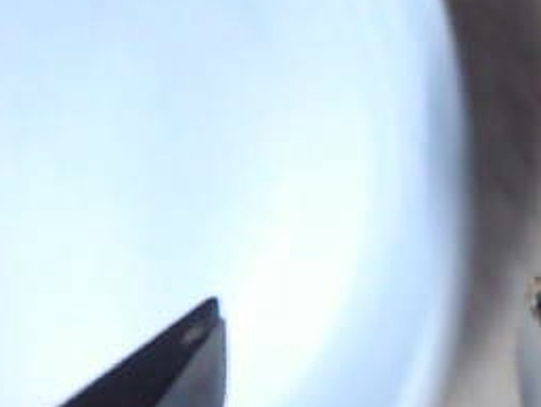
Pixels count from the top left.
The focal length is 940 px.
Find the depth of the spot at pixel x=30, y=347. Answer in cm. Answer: ~22.6 cm
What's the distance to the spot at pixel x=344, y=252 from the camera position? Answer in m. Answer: ~0.190 m
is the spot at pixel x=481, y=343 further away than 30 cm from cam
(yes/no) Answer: no
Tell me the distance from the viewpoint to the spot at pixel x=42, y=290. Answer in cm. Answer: ~22.4 cm
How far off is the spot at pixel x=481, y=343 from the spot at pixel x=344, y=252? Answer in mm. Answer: ~32 mm
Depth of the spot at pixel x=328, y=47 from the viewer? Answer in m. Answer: ~0.187 m
